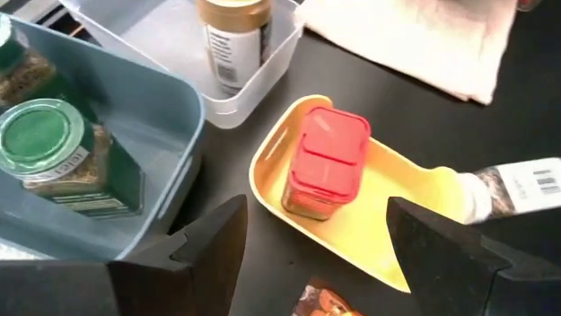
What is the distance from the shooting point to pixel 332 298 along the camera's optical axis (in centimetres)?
23.5

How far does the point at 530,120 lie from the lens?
319mm

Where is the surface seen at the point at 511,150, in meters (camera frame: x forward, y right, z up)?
(0.303, 0.246, 0.008)

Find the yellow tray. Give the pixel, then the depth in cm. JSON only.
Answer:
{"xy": [376, 203], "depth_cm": 26.8}

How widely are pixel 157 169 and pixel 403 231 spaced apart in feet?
0.76

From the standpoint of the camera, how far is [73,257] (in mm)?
200

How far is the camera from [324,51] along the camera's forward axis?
13.05 inches

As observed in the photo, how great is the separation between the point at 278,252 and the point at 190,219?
0.08 m

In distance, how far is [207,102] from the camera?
0.23m

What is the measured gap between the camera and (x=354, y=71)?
0.33m

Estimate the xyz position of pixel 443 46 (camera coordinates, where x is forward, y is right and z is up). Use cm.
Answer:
(34.2, 19.5, 13.3)

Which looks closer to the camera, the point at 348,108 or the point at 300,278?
the point at 300,278

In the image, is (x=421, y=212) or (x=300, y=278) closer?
(x=421, y=212)

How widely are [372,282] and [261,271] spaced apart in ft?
0.31

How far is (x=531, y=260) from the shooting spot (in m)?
0.06

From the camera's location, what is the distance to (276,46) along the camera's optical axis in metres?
0.30

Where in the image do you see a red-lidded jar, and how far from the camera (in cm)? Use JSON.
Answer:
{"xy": [327, 162], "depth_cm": 19.3}

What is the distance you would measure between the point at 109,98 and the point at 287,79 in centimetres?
17.3

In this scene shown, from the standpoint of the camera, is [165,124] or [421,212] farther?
[165,124]
